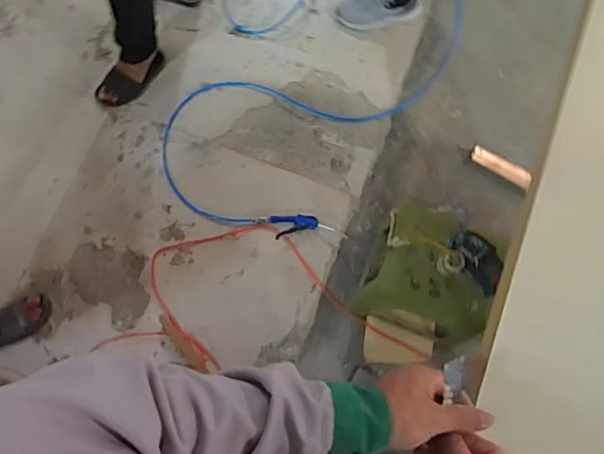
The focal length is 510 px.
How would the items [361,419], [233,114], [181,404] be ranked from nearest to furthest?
[181,404] → [361,419] → [233,114]

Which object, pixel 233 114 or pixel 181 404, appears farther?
pixel 233 114

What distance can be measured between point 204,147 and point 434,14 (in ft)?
2.849

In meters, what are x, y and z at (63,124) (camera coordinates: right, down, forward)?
(-0.716, -0.307, 1.539)

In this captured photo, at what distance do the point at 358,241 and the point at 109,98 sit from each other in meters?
0.861

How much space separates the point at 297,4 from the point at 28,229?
1.067 meters

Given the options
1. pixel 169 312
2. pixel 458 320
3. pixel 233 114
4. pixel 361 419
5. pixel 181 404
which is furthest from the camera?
pixel 233 114

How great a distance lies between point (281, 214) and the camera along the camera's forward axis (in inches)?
60.62

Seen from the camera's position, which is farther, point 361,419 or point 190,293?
point 190,293

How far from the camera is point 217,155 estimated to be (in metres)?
1.560

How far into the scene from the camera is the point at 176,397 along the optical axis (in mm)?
386

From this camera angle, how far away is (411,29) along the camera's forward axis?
1631 mm

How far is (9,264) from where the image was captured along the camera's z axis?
1.429 meters

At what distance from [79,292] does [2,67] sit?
75.8 centimetres

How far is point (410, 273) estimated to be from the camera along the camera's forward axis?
3.899 feet

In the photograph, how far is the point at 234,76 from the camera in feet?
5.276

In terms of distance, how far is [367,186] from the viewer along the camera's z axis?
1523 millimetres

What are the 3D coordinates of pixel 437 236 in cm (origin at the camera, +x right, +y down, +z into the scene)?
(30.4, 2.1, 114.6)

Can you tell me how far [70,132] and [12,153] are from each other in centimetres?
17.9

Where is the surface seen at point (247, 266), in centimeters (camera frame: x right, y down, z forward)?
(-15.5, 11.2, 146.0)

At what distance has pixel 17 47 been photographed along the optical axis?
1.593m

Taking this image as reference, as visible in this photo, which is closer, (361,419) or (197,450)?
(197,450)

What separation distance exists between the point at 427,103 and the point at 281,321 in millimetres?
782
